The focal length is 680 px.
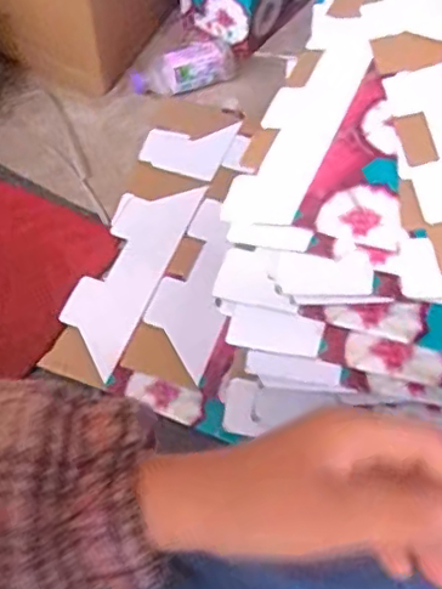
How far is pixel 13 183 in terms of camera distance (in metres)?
0.948

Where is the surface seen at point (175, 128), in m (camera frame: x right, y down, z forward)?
(-0.069, -0.253, 1.007)

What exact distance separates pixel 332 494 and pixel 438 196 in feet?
1.363

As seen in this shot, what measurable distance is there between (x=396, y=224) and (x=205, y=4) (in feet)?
1.997

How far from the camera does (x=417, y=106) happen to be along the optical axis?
70.0 centimetres

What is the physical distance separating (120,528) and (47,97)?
35.49 inches

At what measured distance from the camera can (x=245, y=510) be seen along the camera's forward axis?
29.3cm

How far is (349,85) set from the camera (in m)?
0.751

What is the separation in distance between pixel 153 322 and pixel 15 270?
0.204 metres

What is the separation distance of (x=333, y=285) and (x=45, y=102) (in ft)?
2.056

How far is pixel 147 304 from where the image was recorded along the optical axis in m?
0.833

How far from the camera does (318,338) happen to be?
2.158 ft

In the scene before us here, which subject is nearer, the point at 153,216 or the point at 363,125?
the point at 363,125

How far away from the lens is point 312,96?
76.2cm

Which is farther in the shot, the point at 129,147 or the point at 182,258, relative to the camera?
the point at 129,147

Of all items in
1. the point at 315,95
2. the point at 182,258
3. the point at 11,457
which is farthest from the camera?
the point at 182,258

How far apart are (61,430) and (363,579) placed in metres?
0.153

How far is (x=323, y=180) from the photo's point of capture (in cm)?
69.0

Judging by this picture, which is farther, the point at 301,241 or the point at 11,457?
the point at 301,241

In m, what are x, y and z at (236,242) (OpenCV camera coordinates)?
(0.016, -0.055, 0.709)

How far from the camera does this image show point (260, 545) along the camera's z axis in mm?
292

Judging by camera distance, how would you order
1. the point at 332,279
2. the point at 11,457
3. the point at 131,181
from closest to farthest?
1. the point at 11,457
2. the point at 332,279
3. the point at 131,181

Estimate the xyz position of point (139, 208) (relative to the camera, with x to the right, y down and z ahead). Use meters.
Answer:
(-0.113, -0.119, 0.924)
